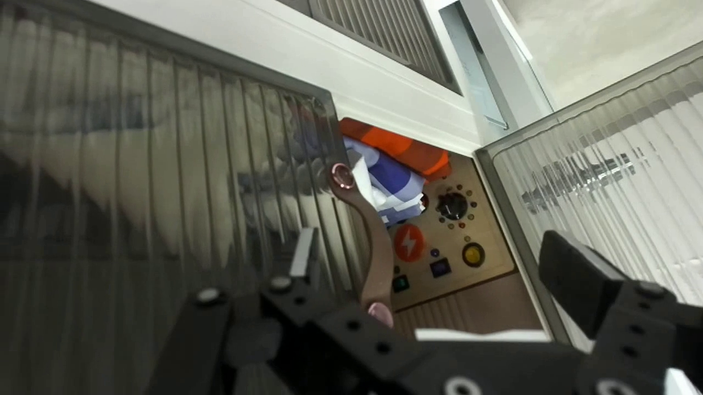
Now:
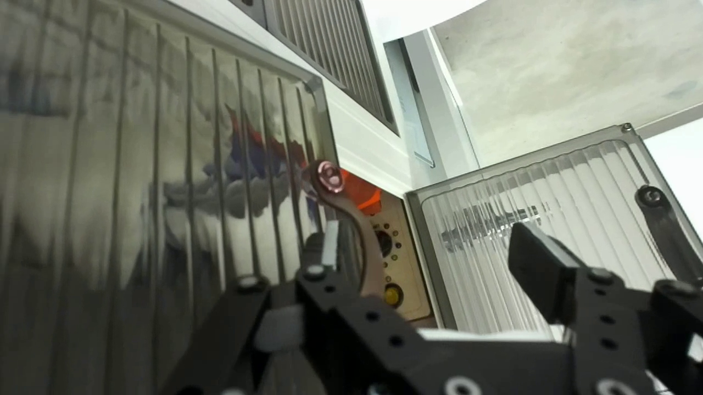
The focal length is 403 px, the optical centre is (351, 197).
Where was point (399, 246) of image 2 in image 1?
[474, 205]
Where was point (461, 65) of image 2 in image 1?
[526, 15]
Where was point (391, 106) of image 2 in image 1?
[450, 67]
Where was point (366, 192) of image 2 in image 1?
[433, 156]
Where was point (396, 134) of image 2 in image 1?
[458, 93]
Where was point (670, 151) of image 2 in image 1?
out of view
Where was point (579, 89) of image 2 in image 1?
[671, 17]
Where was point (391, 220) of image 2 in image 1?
[464, 180]
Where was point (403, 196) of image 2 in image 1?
[472, 155]
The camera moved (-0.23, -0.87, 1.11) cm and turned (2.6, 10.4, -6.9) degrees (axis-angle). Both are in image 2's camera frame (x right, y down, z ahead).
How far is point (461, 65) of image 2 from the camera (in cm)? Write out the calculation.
Same point in image 1: (526, 15)
Lens distortion: small
With the camera's turn undone = (526, 15) rotated by (-2.6, -10.4, 6.9) degrees = (460, 63)
Shift in y = 63 - 65 = -2 px, too small to triangulate
Depth by eye: about 180.6 cm
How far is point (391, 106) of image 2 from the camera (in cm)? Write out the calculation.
Same point in image 1: (450, 67)
Lens distortion: small
With the camera's turn undone = (450, 67) rotated by (-2.6, -10.4, 6.9) degrees = (387, 98)
Shift in y = 98 - 106 = -8 px, too small to triangulate
Depth by eye: about 44.7 cm
